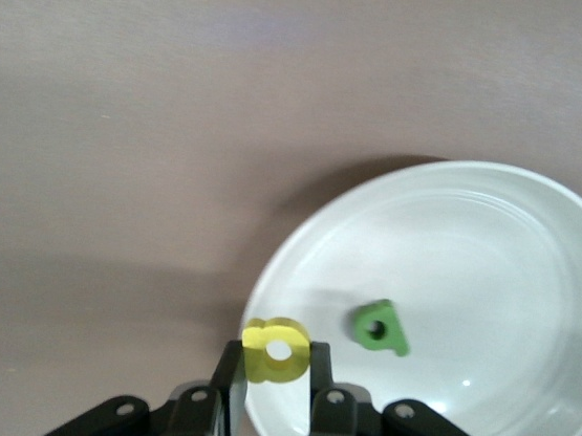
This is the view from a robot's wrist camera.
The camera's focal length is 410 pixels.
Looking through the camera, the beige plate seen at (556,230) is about 7 inches away.
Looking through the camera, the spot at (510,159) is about 8 inches away.
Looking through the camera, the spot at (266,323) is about 6 inches away.
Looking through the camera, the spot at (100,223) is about 8 inches away.
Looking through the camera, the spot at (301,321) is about 8 inches away.
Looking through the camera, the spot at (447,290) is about 8 inches away.
